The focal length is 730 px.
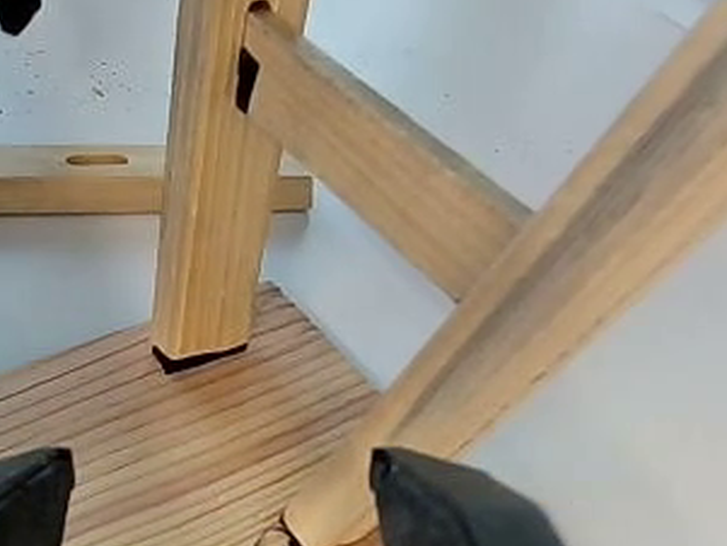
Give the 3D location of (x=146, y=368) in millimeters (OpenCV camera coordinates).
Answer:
(-79, 34, 260)

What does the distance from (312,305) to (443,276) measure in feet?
0.524

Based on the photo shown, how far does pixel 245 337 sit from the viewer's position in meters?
0.270

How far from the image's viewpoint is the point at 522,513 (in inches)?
2.98

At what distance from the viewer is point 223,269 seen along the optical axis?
0.250 m

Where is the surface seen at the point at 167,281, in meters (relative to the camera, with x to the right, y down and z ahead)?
(-0.067, 0.002, 0.251)

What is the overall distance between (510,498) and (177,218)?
18.3 cm

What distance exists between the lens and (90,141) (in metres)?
0.398

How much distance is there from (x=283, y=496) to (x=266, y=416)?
34 millimetres

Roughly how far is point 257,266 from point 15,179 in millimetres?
146

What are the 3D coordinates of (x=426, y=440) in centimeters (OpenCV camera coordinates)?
(1.6, 4.1, 17.9)

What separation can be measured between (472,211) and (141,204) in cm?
22.3

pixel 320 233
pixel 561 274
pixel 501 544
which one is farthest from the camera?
pixel 320 233

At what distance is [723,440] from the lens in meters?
0.318

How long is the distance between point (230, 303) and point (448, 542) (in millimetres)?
193

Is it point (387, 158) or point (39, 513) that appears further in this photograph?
point (387, 158)

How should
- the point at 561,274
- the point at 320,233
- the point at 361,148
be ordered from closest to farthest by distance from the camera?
1. the point at 561,274
2. the point at 361,148
3. the point at 320,233

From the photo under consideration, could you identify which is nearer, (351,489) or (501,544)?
(501,544)

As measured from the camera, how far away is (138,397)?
0.248 meters

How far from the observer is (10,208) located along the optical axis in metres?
0.335

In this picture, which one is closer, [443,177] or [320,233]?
[443,177]

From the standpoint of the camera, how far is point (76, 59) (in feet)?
1.507

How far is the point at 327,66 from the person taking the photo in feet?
0.677
